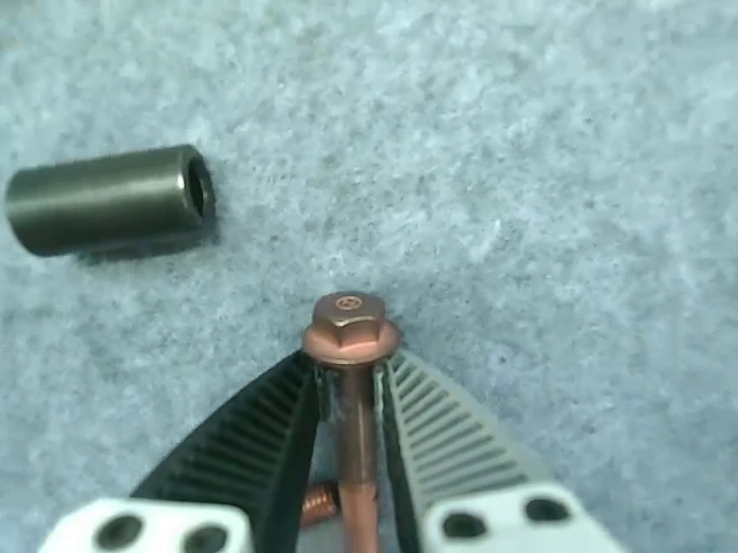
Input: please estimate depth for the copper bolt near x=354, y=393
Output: 11.3 centimetres
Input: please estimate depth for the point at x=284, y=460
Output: 9.2 centimetres
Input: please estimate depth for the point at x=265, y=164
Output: 11.2 centimetres
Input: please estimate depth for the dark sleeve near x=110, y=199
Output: 9.9 centimetres
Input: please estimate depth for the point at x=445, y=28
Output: 10.3 centimetres
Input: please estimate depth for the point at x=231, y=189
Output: 11.3 centimetres
